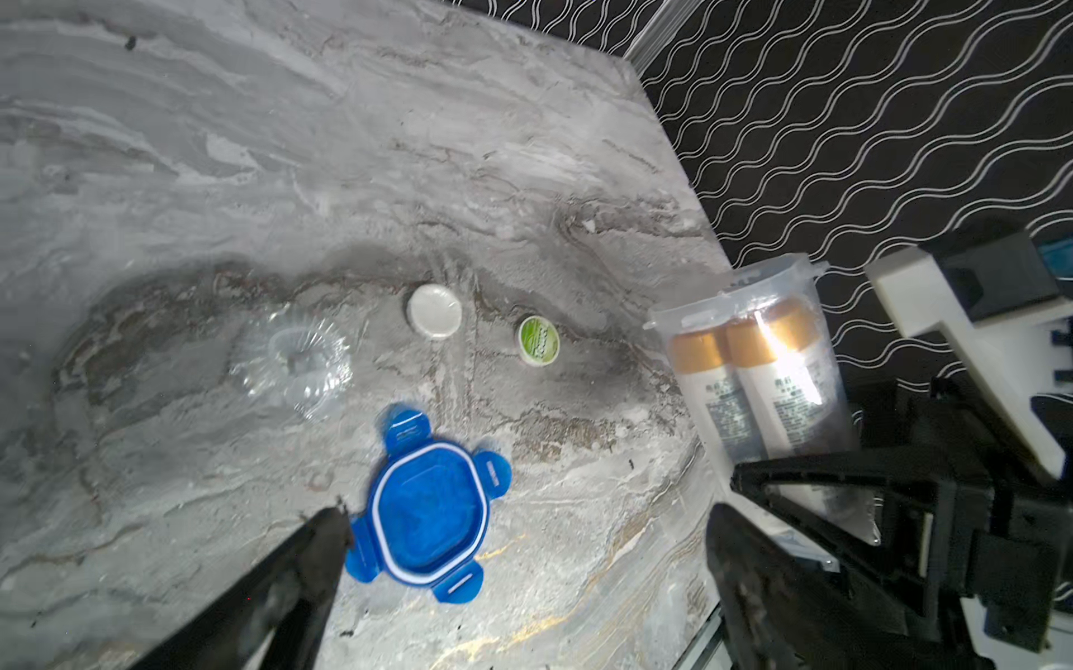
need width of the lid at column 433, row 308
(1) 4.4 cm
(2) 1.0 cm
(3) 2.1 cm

1

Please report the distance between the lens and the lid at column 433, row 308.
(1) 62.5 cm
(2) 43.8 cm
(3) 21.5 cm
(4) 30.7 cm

4

